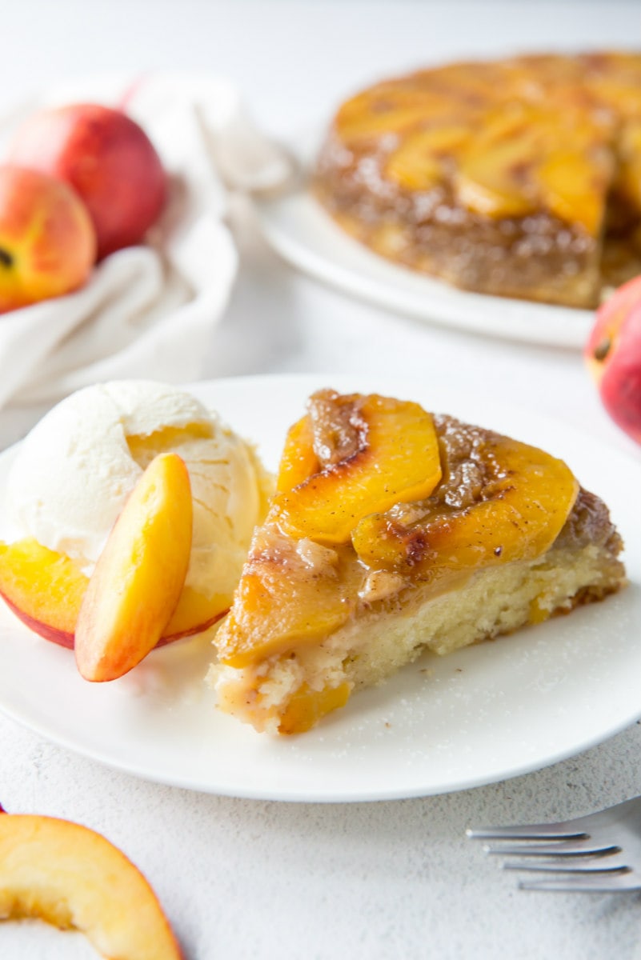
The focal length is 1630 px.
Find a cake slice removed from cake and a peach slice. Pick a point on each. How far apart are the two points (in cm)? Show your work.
Cake slice removed from cake: at (399, 554), depth: about 43.1 cm
Peach slice: at (138, 574), depth: about 41.5 cm
Offset across the image: about 6.7 cm
Depth offset = 43.1 - 41.5 = 1.6 cm
Straight-line distance = sqrt(offset across the image^2 + depth offset^2) = sqrt(6.7^2 + 1.6^2) = 6.9 cm
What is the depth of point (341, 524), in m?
0.437
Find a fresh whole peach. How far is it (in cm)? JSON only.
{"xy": [98, 167], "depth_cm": 66.3}
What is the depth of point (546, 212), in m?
0.652
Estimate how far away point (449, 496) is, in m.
0.448
